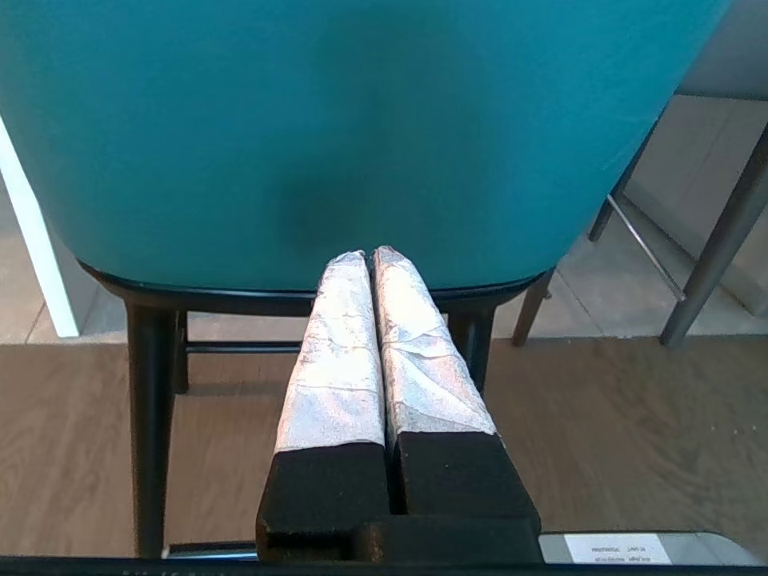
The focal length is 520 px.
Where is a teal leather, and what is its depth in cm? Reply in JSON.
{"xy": [254, 137], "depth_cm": 24.2}
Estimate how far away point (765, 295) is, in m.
1.157
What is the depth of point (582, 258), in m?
1.384
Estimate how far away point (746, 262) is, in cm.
120.0
